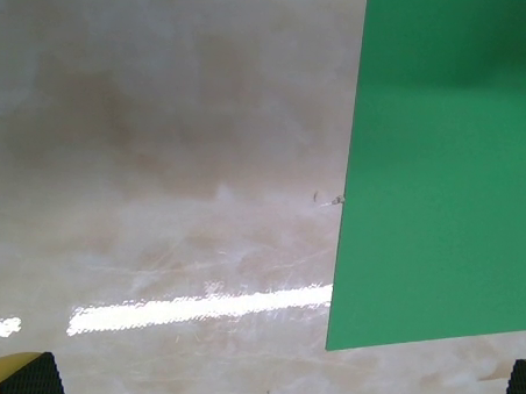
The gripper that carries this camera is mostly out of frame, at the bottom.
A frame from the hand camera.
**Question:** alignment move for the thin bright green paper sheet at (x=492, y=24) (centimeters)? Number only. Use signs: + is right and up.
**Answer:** +8.1, +6.0

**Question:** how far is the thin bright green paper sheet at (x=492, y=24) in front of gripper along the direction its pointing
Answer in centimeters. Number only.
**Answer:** 12.3

